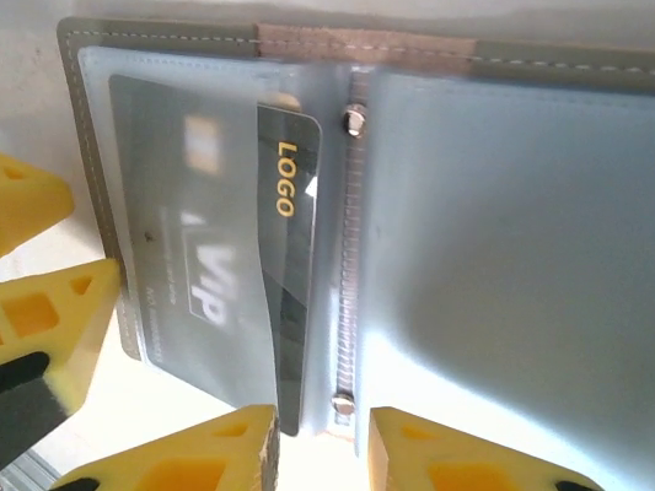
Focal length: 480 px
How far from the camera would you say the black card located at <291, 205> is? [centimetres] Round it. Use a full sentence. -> In this image, the depth of the black card located at <291, 205> is roughly 10 cm.
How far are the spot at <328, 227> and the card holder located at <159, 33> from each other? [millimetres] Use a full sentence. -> As the crow flies, the spot at <328, 227> to the card holder located at <159, 33> is 62 mm.
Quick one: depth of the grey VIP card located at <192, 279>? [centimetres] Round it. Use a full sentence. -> The distance between the lens and the grey VIP card located at <192, 279> is 12 cm.
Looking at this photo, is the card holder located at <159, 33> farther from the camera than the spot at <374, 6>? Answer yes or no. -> Yes
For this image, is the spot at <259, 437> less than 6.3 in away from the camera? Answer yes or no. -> Yes
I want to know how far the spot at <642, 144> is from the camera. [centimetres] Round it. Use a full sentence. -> Along the camera's viewing axis, the spot at <642, 144> is 7 cm out.
